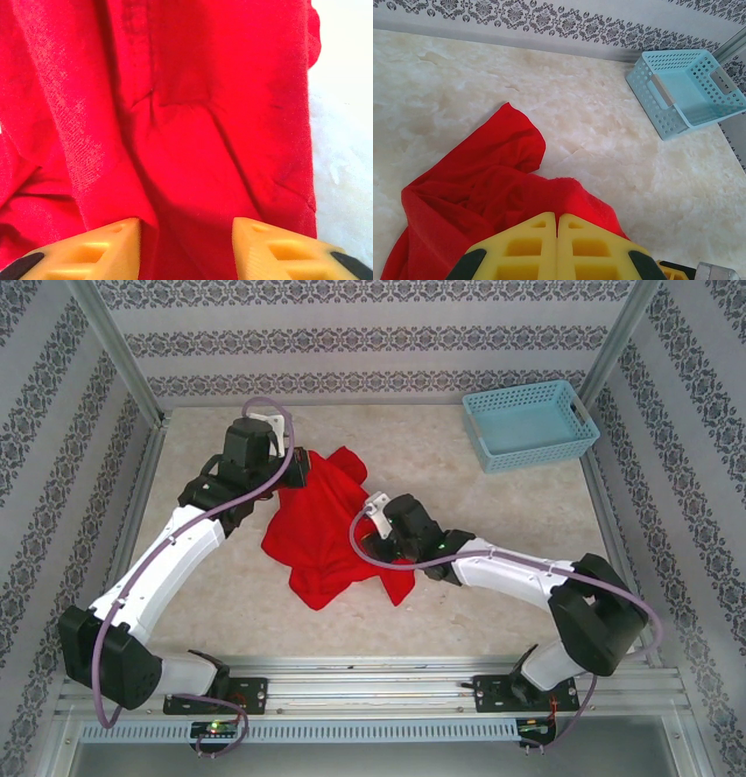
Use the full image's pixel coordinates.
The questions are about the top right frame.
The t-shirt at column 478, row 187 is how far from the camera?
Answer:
Roughly 332 mm.
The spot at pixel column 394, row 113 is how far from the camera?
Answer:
Roughly 351 mm.
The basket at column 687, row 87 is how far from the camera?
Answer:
Roughly 680 mm.
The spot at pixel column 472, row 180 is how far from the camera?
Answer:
Roughly 336 mm.
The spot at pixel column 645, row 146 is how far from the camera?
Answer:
Roughly 513 mm.
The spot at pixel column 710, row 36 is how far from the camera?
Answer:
Roughly 635 mm.
